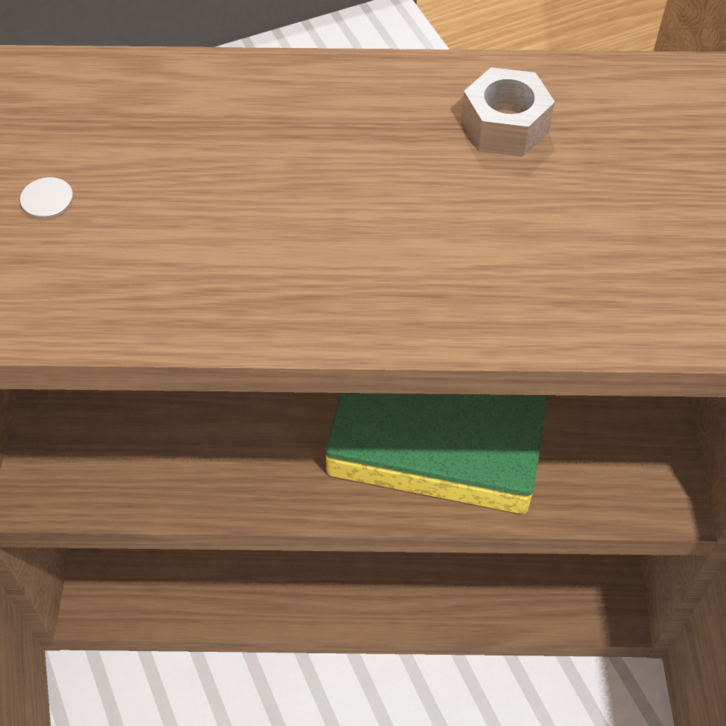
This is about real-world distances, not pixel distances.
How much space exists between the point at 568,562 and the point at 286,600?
166mm

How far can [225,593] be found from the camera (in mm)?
648

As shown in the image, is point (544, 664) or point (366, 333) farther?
point (544, 664)

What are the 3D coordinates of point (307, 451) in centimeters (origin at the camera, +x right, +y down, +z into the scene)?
(-2.7, 4.3, 54.3)

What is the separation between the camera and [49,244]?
436 mm

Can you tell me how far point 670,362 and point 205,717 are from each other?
0.354m

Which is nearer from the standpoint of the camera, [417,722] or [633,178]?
[633,178]

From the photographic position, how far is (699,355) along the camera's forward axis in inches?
16.04

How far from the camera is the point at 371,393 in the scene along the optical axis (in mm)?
532

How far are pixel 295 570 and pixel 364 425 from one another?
0.548ft

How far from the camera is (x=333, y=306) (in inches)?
16.51

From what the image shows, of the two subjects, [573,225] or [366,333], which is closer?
[366,333]

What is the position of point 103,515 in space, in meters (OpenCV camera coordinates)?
(-0.121, 0.071, 0.523)

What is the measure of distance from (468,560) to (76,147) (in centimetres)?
33.5

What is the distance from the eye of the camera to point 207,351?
408mm

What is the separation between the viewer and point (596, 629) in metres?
0.636

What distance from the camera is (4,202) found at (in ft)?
1.471
